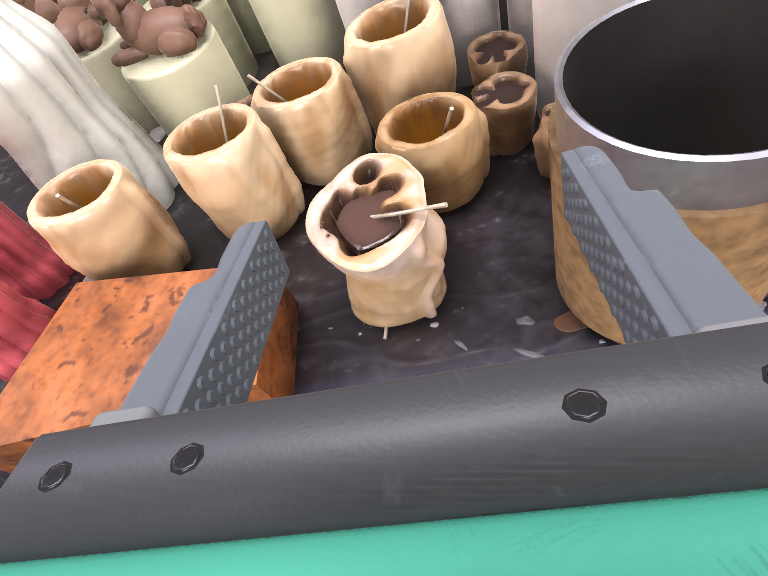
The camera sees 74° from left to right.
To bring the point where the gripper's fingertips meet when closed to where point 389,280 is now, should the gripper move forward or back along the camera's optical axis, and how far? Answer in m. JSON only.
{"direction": "forward", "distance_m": 0.108}

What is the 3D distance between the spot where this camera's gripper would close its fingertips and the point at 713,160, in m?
0.091

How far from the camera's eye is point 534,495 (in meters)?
0.051

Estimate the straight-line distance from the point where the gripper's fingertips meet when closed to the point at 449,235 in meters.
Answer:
0.187

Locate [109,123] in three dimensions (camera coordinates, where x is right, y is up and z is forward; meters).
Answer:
(-0.209, 0.125, 0.387)

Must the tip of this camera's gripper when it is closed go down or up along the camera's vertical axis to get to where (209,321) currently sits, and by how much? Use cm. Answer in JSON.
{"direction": "down", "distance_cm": 2.9}

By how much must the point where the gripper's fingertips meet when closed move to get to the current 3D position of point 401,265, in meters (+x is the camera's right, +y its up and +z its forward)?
(0.000, -0.010, 0.089)

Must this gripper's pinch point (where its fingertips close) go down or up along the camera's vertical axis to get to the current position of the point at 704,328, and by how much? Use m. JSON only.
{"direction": "down", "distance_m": 0.027}

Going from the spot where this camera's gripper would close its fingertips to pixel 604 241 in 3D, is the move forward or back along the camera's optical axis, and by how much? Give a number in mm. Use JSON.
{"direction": "back", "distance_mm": 46}

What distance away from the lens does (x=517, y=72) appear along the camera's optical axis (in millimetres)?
342

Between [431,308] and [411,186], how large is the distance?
0.072 meters

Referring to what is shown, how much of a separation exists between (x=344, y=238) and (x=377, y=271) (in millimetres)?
51

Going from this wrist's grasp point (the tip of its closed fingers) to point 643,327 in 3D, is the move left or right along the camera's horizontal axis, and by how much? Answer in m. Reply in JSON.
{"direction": "right", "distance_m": 0.038}

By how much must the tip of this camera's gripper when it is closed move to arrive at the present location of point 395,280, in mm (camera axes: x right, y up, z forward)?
(-3, -17, 109)

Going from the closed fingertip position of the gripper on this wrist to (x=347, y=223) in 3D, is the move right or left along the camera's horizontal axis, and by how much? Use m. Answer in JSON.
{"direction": "left", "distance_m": 0.027}

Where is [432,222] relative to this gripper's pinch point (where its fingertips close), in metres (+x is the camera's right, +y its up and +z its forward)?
(0.017, 0.014, 0.122)

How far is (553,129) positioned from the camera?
0.687 feet

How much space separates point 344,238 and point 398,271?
0.047m

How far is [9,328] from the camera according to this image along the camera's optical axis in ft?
1.109

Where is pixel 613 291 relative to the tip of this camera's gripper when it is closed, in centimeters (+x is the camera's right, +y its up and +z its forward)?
(3.9, -2.2, -4.5)
